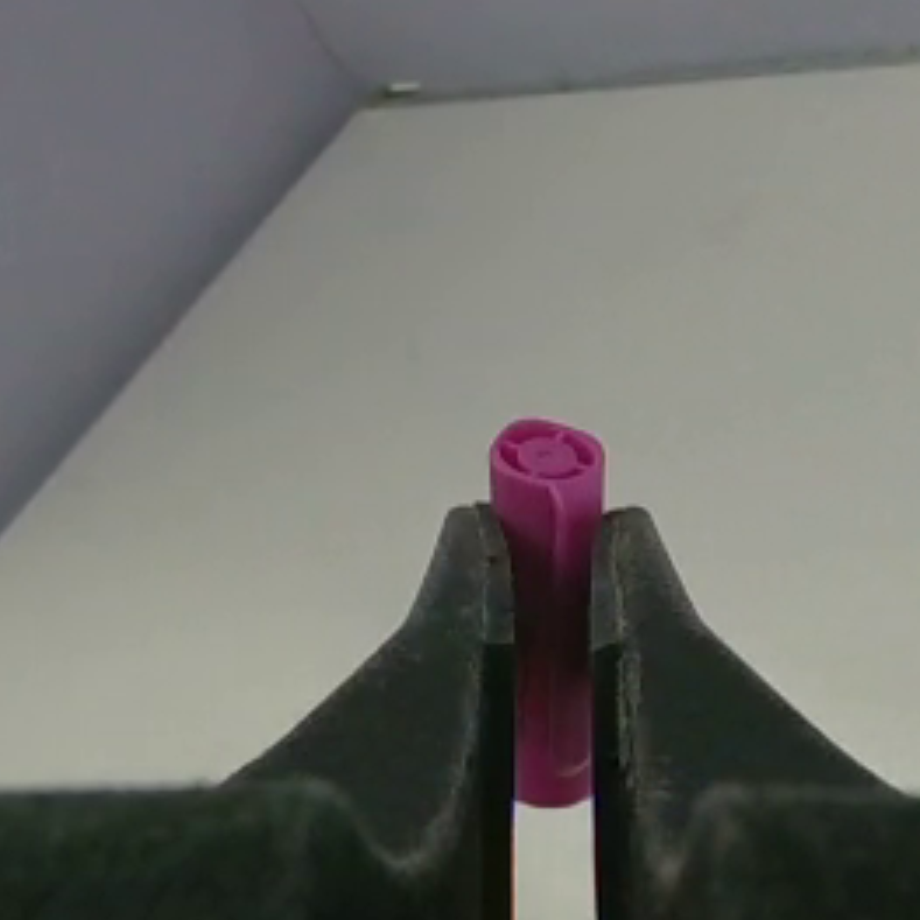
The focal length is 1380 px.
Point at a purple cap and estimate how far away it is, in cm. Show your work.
Pixel: (547, 550)
Edges: (547, 421), (547, 806)
Size in pixels = 806 − 421 = 385 px
Actual size ≈ 3.9 cm
Distance = focal length × actual size ÷ size in pixels = 1380 × 3.9 ÷ 385 = 14.0 cm
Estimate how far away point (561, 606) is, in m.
0.133
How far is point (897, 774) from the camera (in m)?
0.419
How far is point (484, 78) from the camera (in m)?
0.932
